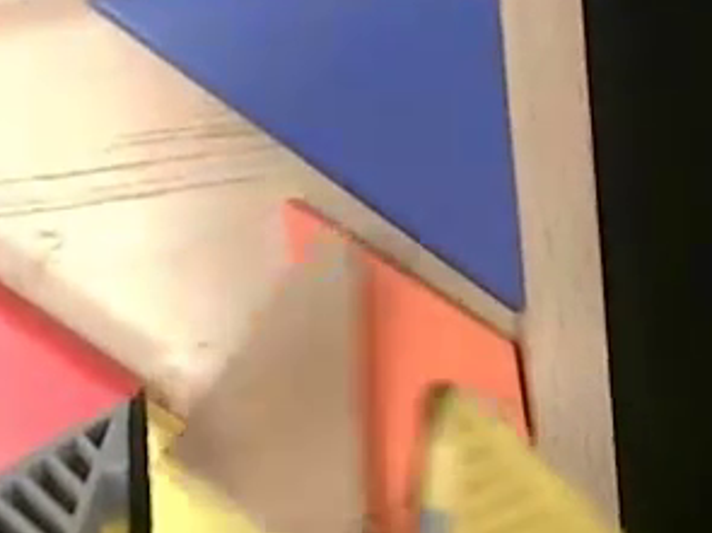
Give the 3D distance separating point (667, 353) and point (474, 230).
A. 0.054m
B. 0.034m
B.
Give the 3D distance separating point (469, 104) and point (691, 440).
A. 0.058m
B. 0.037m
A.
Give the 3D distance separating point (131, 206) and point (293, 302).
0.024m
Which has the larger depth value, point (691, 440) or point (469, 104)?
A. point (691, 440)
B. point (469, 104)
A.
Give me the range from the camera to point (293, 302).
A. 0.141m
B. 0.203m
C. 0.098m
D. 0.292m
A.
